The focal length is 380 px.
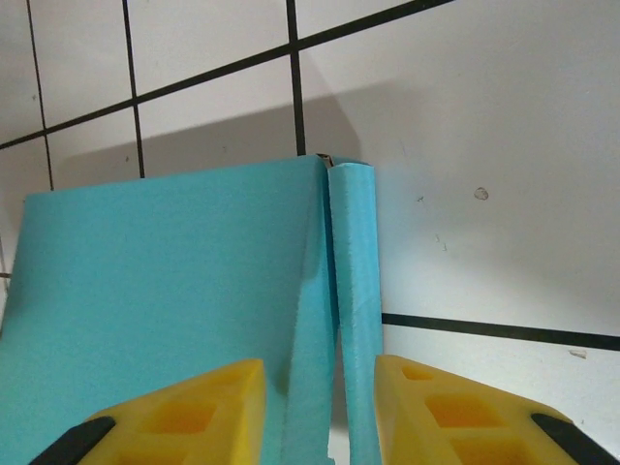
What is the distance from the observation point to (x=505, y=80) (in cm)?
10.6

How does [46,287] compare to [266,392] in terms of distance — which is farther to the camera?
[46,287]

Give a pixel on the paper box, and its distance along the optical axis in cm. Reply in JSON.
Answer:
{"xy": [165, 291], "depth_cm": 13.2}

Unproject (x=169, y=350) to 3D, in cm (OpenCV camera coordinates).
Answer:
(-4.6, 3.8, 12.6)

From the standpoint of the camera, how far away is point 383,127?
0.13m

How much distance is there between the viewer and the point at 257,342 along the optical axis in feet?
0.35

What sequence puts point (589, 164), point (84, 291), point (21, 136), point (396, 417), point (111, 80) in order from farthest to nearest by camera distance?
point (21, 136), point (111, 80), point (84, 291), point (589, 164), point (396, 417)

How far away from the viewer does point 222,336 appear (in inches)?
4.49

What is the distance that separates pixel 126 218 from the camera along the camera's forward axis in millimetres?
152

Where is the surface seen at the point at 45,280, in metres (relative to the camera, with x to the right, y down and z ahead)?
(-0.126, 0.021, 0.181)

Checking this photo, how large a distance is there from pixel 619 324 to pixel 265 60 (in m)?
0.14

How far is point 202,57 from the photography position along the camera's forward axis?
6.56 inches

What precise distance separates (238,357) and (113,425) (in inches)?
1.89

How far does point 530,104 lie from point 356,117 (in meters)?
0.05

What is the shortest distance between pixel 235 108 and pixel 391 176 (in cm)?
7.5

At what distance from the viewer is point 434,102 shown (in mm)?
117

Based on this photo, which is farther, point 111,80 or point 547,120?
point 111,80

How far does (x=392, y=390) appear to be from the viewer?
74 millimetres
